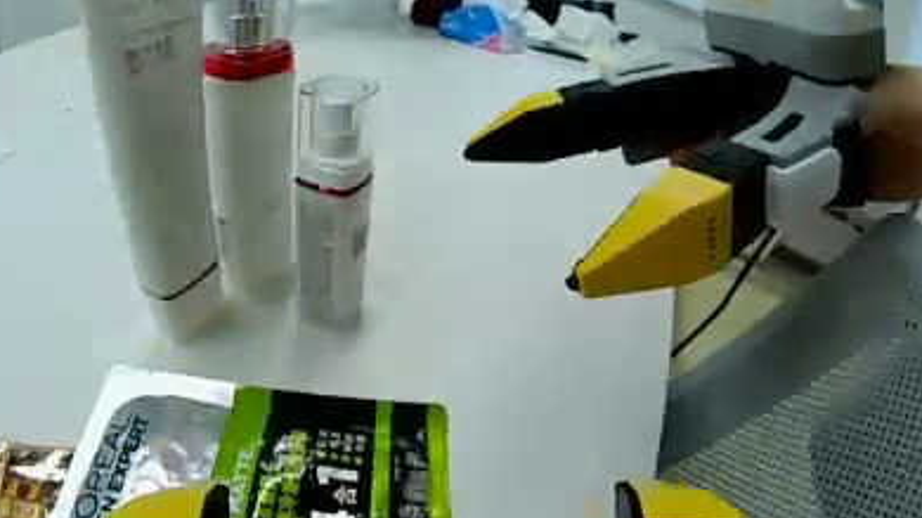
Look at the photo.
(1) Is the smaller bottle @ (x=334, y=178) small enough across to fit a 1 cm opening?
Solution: No.
